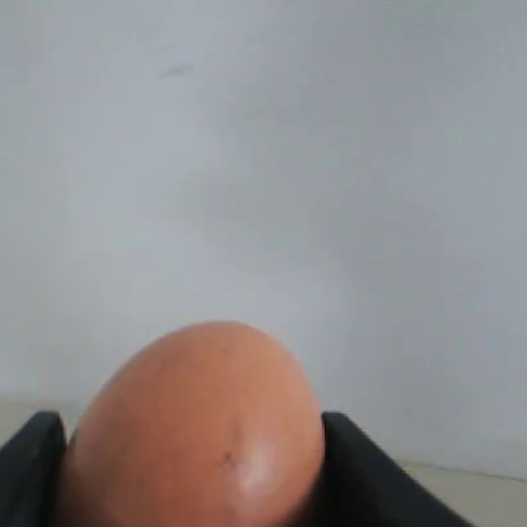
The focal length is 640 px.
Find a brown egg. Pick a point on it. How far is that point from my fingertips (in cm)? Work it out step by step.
Where the fingertips would meet: at (189, 457), depth ≈ 12.0 cm
Brown egg: at (192, 462), depth ≈ 9.4 cm
Ahead = object depth − fingertip depth = 9.4 − 12.0 = -2.6 cm
Right of the fingertips ≈ 0.1 cm
Down from the fingertips ≈ -0.6 cm
Distance = √(ahead² + right² + down²) = √((-2.6)² + 0.1² + (-0.6)²) = 2.7 cm
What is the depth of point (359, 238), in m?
0.472
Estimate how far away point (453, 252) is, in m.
0.442
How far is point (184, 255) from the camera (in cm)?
55.7
